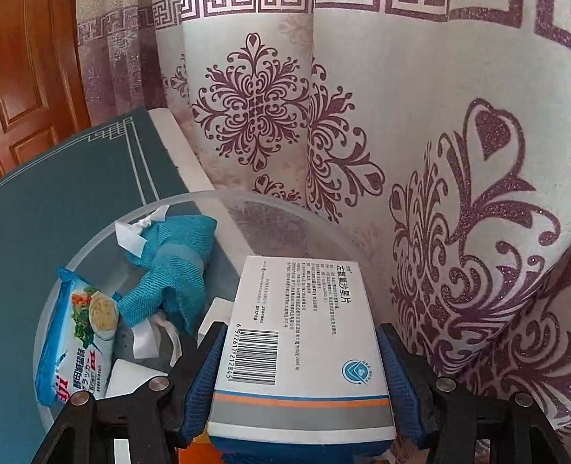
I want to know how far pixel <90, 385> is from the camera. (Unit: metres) Close to 0.114 m.
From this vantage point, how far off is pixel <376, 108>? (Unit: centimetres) The camera is 13.4 cm from pixel <376, 108>.
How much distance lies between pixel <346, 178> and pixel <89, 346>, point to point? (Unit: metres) I get 0.187 m.
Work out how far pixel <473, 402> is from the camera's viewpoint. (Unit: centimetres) Somewhere near 5.6 cm.
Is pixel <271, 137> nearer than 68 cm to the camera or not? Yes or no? yes
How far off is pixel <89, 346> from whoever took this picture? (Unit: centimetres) I'd estimate 12.8 cm.
